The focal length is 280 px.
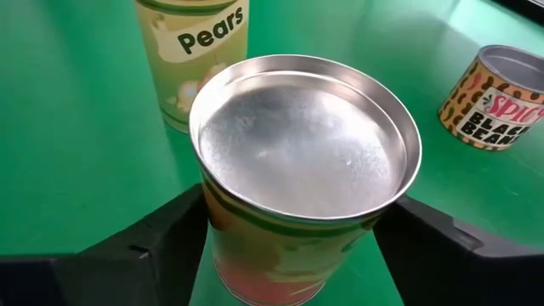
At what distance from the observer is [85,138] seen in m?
0.214

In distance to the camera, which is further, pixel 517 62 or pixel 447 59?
pixel 447 59

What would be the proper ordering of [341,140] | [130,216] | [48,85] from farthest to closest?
[48,85] > [130,216] > [341,140]

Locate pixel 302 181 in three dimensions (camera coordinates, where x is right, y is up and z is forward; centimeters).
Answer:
(1.0, -0.9, 8.4)

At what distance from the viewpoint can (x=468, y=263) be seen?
0.198 ft

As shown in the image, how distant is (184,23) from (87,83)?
172mm

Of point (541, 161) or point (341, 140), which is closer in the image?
point (341, 140)

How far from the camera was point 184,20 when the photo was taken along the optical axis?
141 mm

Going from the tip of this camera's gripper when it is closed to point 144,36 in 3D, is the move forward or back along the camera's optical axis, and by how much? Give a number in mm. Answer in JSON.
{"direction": "forward", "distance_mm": 52}

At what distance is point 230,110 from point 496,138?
225mm

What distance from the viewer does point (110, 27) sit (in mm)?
328

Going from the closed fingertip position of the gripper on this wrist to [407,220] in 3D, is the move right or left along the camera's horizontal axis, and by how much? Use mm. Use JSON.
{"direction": "right", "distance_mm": 30}

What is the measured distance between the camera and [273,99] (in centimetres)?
10.5

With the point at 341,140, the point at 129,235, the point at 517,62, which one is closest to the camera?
the point at 129,235

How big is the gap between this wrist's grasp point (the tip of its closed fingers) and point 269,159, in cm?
2.9

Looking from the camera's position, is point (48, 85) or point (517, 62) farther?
point (48, 85)

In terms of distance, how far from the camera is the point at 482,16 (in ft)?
1.316

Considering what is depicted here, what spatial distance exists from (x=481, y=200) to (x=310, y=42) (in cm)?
23.3

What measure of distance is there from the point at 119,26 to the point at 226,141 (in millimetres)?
327

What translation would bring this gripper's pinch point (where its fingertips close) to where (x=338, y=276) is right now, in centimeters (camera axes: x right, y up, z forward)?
(2.9, -5.3, 4.9)

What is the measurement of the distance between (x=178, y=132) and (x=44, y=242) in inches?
4.30

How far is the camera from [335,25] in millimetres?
359

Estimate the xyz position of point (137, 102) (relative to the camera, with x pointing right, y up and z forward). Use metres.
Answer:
(-0.118, 0.044, 0.244)

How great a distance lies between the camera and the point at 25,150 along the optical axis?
20.4cm

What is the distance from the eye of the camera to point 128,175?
0.640ft

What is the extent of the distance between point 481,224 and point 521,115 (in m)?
0.085

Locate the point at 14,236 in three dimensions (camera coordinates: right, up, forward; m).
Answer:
(-0.152, -0.050, 0.162)
